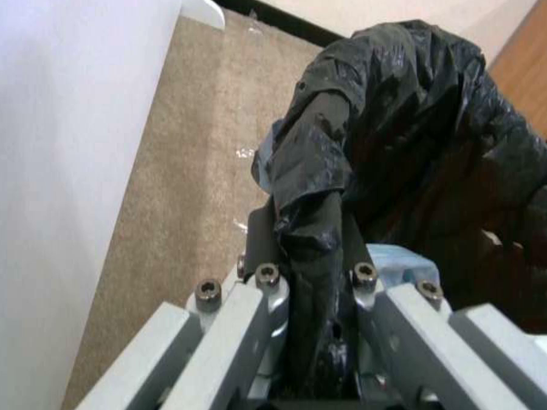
**Question:** Compute the depth of the black liner at (310, 273) in camera coordinates.
**Answer:** Depth: 4 in.

**Question:** What's the depth of the spot at (495, 177) in this frame?
**Answer:** 7 in, roughly.

**Question:** Between the spot at (115, 228) and the crinkled black bag at (416, 126), which is at greater depth?
**Answer:** The spot at (115, 228) is further away.

**Question:** Looking from the camera, how much further away is the spot at (546, 47) than the spot at (287, 174)?
**Answer:** Approximately 32 in.

**Question:** Say which is more distant from the camera: the spot at (196, 155) or the spot at (463, 243).
**Answer:** It's the spot at (196, 155).

**Question:** What's the spatial distance between the crinkled black bag at (416, 126) and the black liner at (310, 273)?
**Answer:** roughly 4 in

**Question:** How far is the spot at (326, 240) from where the picture was taken?
**Answer:** 4 in from the camera.

